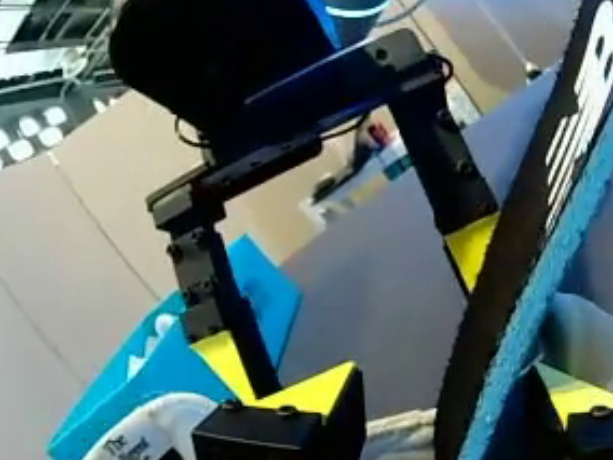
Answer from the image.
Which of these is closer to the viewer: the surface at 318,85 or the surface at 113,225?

The surface at 318,85.

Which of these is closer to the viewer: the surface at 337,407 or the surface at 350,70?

The surface at 337,407.

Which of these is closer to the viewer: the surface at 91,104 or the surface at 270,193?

The surface at 270,193.

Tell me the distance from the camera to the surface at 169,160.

8.8 ft.

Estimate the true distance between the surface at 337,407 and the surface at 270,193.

8.7 ft.

